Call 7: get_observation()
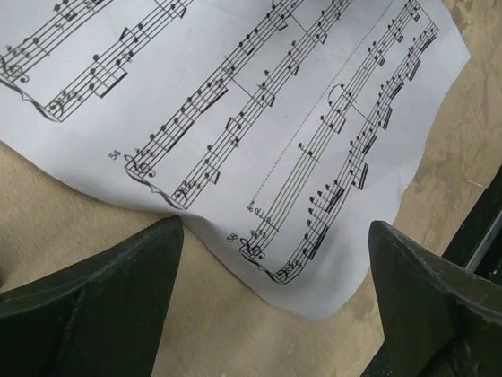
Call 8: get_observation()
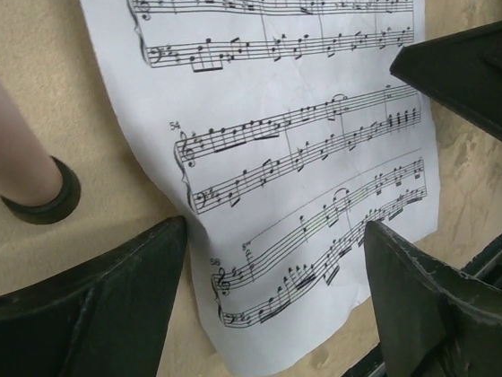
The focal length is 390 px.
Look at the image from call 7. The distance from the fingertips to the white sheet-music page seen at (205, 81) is 7 centimeters.
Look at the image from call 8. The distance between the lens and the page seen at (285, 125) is 19 centimeters.
